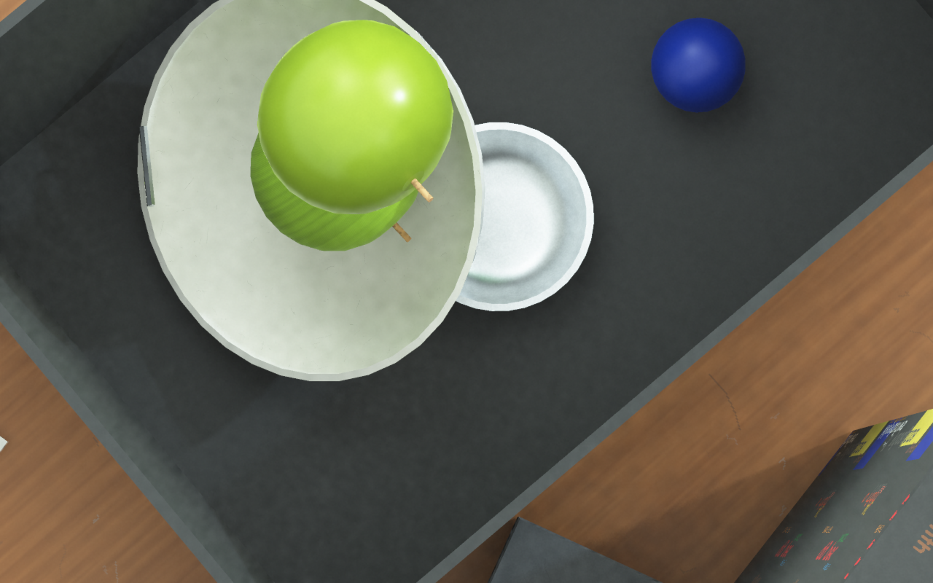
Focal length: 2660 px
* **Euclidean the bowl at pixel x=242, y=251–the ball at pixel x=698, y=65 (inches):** 8.2
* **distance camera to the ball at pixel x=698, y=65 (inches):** 43.5
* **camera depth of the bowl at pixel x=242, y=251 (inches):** 44.7
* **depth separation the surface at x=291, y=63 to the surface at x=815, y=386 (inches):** 5.9
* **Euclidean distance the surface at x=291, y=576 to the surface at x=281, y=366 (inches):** 3.7
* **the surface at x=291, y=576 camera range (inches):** 44.3
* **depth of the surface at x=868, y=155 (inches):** 45.0
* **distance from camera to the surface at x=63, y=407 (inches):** 44.7
